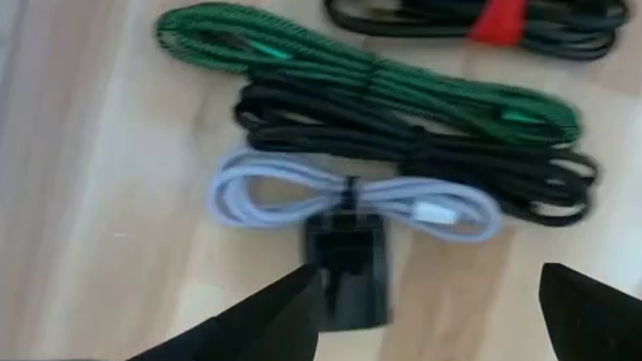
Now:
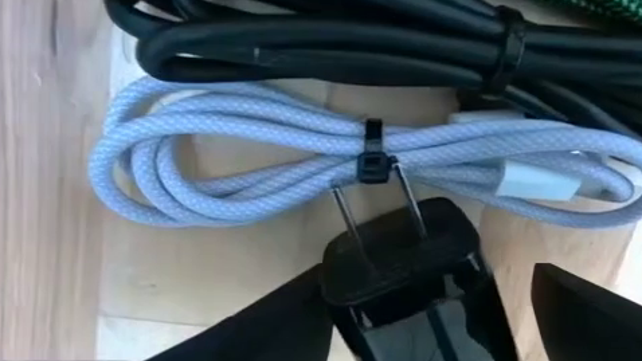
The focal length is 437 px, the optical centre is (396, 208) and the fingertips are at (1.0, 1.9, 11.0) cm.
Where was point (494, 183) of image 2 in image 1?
[412, 212]
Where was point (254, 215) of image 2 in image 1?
[284, 221]
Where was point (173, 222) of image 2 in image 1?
[242, 223]
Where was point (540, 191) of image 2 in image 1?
[435, 217]
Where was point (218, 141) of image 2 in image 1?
[270, 182]
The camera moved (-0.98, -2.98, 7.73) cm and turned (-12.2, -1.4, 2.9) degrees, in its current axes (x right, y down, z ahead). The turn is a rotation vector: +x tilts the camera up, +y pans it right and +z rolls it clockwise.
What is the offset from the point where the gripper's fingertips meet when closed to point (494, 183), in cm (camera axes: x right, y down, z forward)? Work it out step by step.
Same point in image 1: (412, 212)
Lens distortion: small
With the camera's turn undone = (412, 212) rotated by (12.2, 1.4, -2.9) degrees = (421, 117)
Disparity in x = 421 − 494 = -73 px
Pixels from centre = 421 − 396 = 25 px
Depth = (focal length × move right − pixels from centre × move ahead) ÷ disparity = (437 × (-0.98) − 25 × 7.73) ÷ (-73) = (-428.26 − 193.25) ÷ (-73) = -621.51 ÷ (-73) = 8.5 cm
Right of the camera = (x − centre x) × depth ÷ focal length = (494 − 396) × 8.5 ÷ 437 = 1.9 cm
Down from the camera = (y − centre y) × depth ÷ focal length = (183 − 208) × 8.5 ÷ 437 = -0.5 cm
From the fingertips = (right, down, depth) − fingertips = (1.9, -0.5, 8.5) − (1.0, 1.9, 11.0) = (0.9, -2.4, -2.5) cm
Is that point where the fingertips would close? no
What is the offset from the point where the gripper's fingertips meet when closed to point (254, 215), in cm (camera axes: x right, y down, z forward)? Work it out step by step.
Same point in image 1: (284, 221)
Lens distortion: small
With the camera's turn undone = (284, 221) rotated by (12.2, 1.4, -2.9) degrees = (292, 133)
Disparity in y = 133 − 215 = -82 px
Pixels from centre = 133 − 208 = -75 px
Depth = (focal length × move down − pixels from centre × move ahead) ÷ disparity = (437 × (-2.98) − (-75) × 7.73) ÷ (-82) = (-1302.26 − (-579.75)) ÷ (-82) = -722.51 ÷ (-82) = 8.8 cm
Right of the camera = (x − centre x) × depth ÷ focal length = (254 − 396) × 8.8 ÷ 437 = -2.9 cm
Down from the camera = (y − centre y) × depth ÷ focal length = (215 − 208) × 8.8 ÷ 437 = 0.1 cm
From the fingertips = (right, down, depth) − fingertips = (-2.9, 0.1, 8.8) − (1.0, 1.9, 11.0) = (-3.9, -1.8, -2.2) cm
Is that point where the fingertips would close? no
